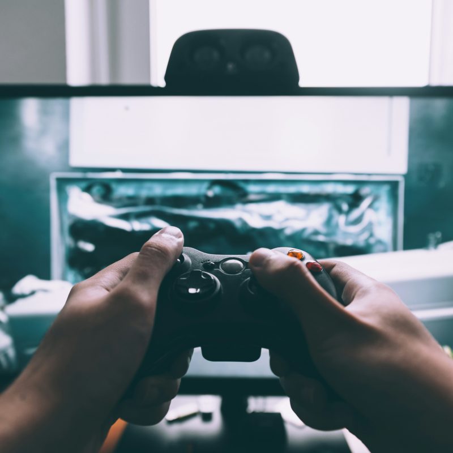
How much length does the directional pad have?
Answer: ~3.0 cm
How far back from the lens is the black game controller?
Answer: ~37.7 cm
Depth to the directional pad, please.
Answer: ~38.2 cm
